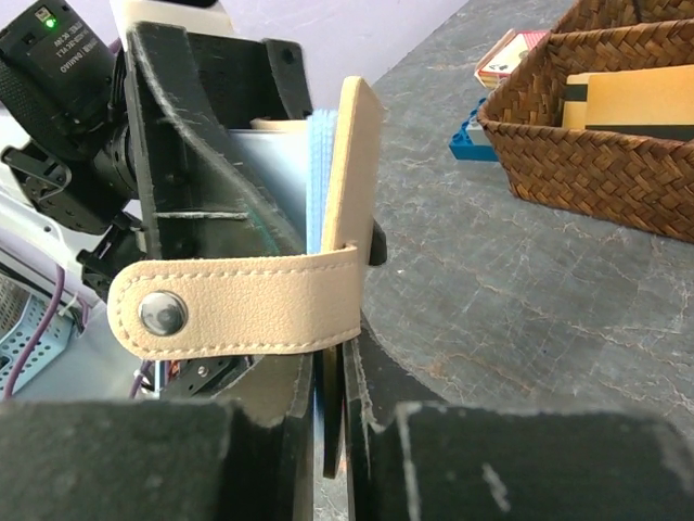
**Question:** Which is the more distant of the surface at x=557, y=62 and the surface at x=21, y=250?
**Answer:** The surface at x=21, y=250.

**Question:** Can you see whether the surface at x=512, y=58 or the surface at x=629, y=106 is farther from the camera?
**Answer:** The surface at x=512, y=58.

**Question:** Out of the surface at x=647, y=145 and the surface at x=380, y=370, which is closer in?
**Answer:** The surface at x=380, y=370.

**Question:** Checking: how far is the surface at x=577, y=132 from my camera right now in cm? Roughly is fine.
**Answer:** 27 cm.

